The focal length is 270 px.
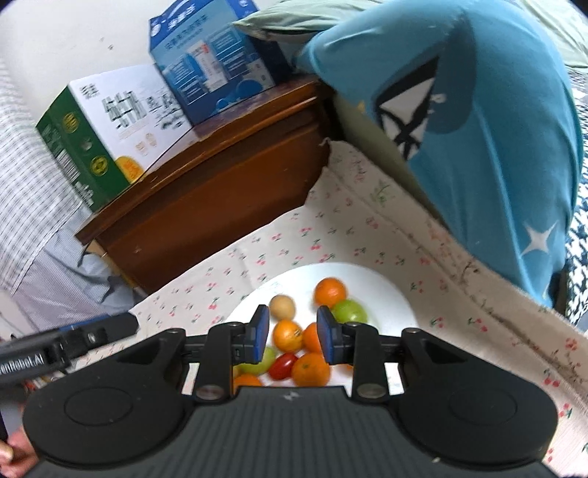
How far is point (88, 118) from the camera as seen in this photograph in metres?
0.280

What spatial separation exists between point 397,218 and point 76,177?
0.464 m

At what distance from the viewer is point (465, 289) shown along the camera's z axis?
17.2 centimetres

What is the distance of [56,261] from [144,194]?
413 millimetres

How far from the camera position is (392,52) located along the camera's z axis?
0.420ft

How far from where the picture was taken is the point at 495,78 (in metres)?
0.072

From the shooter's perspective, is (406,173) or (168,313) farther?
(168,313)

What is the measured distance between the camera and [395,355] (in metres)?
0.086

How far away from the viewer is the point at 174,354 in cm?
7.2

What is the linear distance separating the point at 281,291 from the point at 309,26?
1.276 feet

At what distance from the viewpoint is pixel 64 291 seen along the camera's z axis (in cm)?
51.8

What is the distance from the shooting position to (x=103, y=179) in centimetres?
34.0

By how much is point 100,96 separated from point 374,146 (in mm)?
411

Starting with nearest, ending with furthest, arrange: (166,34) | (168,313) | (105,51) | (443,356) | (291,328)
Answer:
(443,356), (291,328), (168,313), (166,34), (105,51)

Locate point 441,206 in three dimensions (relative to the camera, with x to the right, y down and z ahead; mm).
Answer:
(99, -27, 160)

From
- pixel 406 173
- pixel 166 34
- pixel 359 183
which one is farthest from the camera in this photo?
pixel 166 34

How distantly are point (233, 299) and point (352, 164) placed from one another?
0.221 meters

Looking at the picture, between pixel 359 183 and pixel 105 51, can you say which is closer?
pixel 359 183

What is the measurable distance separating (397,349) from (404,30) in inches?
6.18

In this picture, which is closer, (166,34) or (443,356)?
(443,356)

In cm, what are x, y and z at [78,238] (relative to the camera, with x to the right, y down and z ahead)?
(-39.2, -1.6, 39.4)

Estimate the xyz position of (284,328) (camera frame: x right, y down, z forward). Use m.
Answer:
(-0.005, 0.071, 0.233)

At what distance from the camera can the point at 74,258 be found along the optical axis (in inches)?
21.02
